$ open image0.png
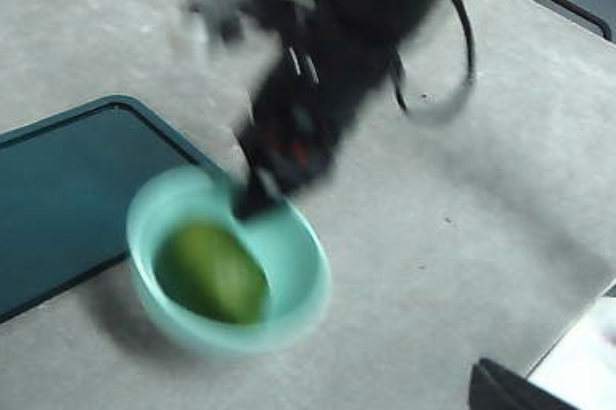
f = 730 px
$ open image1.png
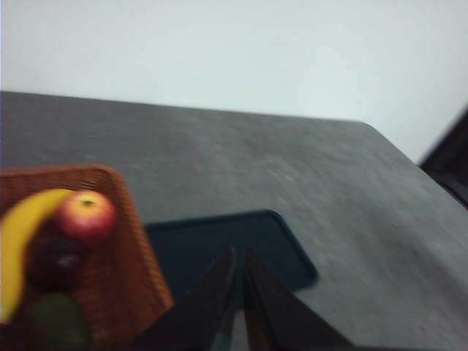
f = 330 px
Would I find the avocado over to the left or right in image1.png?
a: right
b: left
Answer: b
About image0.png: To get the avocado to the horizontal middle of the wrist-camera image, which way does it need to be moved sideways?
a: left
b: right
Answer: b
